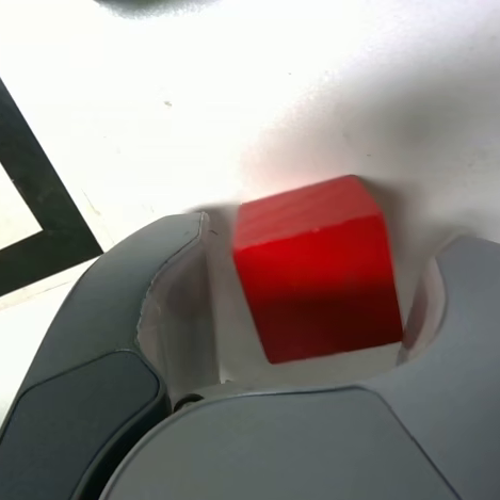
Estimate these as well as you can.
Q1. width check, the red cube seen at (312, 261) vs 2.7 centimetres: is it wider
True or false?
A1. true

Q2. please estimate depth for the red cube seen at (312, 261)
A2. 10.8 centimetres

